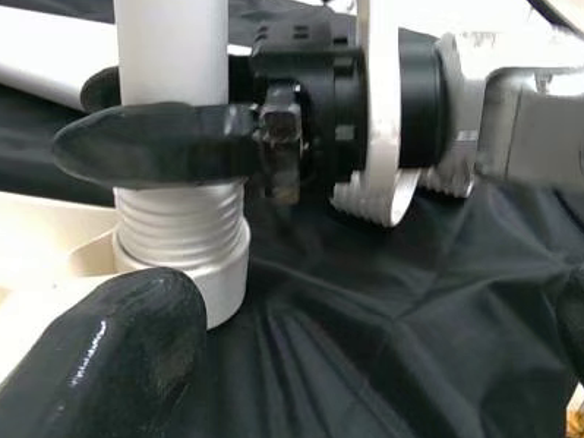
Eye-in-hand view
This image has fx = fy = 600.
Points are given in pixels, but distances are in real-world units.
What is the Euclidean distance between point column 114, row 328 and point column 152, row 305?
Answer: 11mm
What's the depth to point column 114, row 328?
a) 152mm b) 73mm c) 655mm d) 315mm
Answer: b
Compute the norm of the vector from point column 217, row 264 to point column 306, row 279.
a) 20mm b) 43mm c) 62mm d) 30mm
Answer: c
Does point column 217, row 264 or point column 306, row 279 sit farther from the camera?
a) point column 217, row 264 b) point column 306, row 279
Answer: b
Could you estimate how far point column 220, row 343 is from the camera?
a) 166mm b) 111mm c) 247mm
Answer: c
